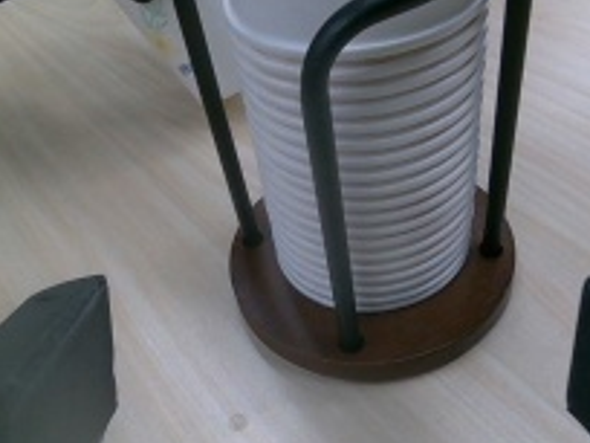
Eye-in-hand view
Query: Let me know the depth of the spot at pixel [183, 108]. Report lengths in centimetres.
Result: 34.4 centimeters
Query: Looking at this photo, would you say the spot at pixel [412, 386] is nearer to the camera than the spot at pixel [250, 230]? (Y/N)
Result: Y
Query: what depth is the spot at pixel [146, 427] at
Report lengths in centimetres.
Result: 21.2 centimeters
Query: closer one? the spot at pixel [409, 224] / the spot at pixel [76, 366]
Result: The spot at pixel [76, 366]
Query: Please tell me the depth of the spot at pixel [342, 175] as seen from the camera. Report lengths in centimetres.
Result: 17.7 centimeters
